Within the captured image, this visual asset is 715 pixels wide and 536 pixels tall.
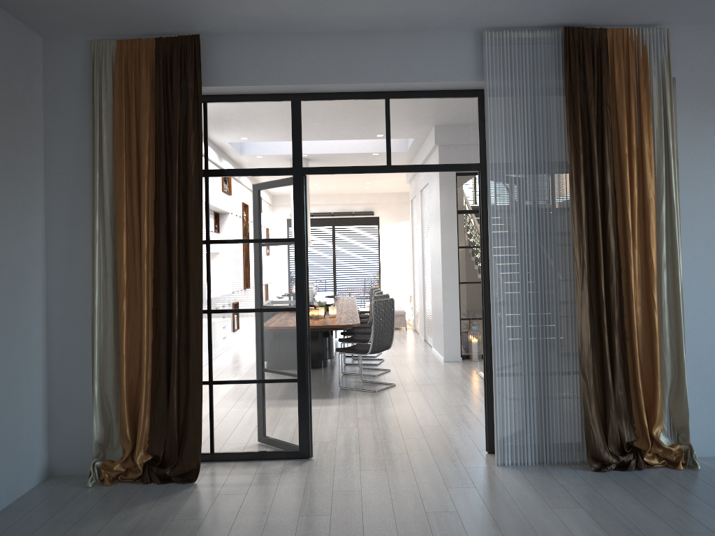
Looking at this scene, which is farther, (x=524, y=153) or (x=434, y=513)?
(x=524, y=153)

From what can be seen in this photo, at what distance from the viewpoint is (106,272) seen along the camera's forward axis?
427 centimetres

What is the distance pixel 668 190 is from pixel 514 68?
1380 millimetres

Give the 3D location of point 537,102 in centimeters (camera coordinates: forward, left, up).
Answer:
(438, -127, 106)

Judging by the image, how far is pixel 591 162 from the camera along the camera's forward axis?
4265mm

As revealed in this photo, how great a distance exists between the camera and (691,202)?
4.41 meters

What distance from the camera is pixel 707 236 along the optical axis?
4.40 meters

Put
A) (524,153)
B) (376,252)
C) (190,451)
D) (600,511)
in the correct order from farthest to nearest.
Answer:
1. (376,252)
2. (524,153)
3. (190,451)
4. (600,511)

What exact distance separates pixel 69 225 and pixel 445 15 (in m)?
2.97

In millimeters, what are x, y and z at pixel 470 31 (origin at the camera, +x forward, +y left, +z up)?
(4409, -808, 1573)

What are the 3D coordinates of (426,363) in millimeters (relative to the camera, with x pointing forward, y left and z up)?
(8619, -958, -1563)

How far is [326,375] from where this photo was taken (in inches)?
313

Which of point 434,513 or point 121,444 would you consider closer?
point 434,513

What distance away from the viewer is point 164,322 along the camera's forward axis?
4.23 metres

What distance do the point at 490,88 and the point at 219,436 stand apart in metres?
3.19

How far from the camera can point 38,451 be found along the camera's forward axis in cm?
417

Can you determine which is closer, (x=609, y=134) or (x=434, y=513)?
(x=434, y=513)

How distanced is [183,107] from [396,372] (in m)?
4.84

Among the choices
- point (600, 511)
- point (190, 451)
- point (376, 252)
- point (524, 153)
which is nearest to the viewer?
point (600, 511)

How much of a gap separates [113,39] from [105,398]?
251cm

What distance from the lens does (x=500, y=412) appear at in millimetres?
4306

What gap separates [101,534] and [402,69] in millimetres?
3460

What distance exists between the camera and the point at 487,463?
4343mm
